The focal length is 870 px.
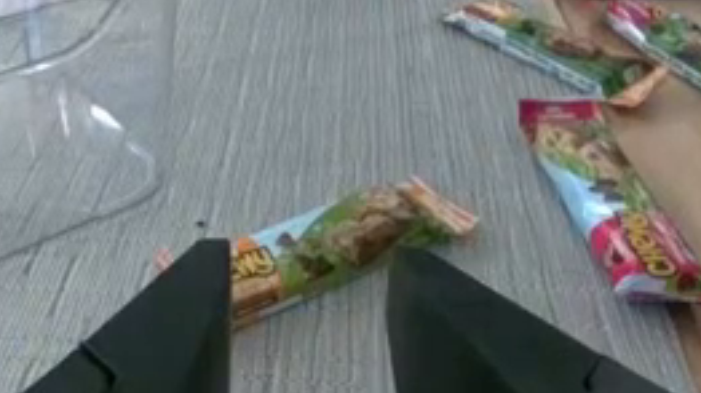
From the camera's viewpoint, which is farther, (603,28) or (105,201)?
(603,28)

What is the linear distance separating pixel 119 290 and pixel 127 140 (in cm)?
8.7

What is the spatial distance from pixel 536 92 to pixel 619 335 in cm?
17.0

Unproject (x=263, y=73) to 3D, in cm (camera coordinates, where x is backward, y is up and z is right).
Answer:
(-45.4, 6.5, -4.7)

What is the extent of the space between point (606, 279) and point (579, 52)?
0.583ft

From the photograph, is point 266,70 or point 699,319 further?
point 266,70

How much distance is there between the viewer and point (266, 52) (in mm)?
475

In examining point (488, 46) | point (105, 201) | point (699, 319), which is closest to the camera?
point (699, 319)

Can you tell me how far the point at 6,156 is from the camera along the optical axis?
1.177 ft

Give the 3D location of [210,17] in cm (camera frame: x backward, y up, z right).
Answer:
(-50.8, 10.8, -8.5)

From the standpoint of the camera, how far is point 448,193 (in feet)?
1.236

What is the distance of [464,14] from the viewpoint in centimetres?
51.0

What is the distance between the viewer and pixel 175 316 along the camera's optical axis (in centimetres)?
8.2

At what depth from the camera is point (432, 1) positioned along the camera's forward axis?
0.541 metres

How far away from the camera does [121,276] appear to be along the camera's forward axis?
321 millimetres

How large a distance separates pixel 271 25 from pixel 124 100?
0.175m

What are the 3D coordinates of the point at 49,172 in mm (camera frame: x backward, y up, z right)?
(-359, 10, -129)

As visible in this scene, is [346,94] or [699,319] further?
[346,94]

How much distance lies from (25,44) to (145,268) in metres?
0.215

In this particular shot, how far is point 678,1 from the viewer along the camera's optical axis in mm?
564

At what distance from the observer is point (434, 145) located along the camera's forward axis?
0.405 meters

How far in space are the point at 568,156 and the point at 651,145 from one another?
2.33 inches

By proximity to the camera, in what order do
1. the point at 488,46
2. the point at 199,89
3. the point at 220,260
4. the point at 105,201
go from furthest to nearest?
the point at 488,46, the point at 199,89, the point at 105,201, the point at 220,260
